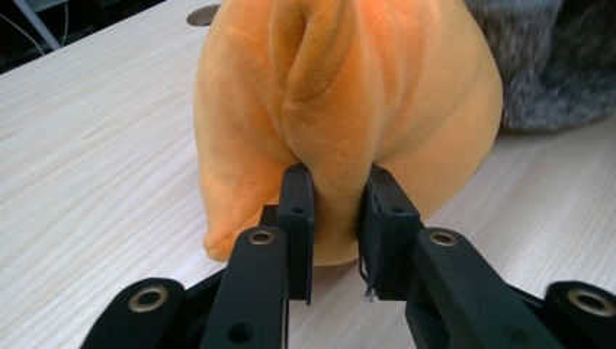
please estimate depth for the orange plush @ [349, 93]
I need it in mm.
83

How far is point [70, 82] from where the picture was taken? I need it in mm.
286

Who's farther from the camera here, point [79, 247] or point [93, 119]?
point [93, 119]

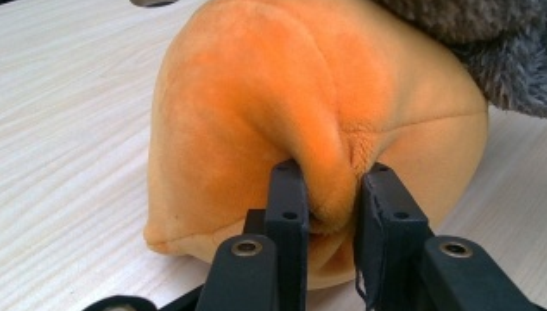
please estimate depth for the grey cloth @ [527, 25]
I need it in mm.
123

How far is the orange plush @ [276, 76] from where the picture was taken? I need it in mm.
102

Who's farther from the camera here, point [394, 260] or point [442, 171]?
point [442, 171]

